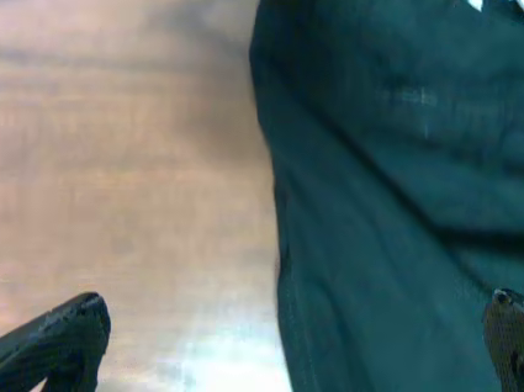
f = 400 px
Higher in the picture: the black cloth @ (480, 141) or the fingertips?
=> The black cloth @ (480, 141)
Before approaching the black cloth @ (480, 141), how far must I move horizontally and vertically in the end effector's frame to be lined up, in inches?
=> Right: 5.2 in, down: 1.4 in
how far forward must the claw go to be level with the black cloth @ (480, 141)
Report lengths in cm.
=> 19.8 cm
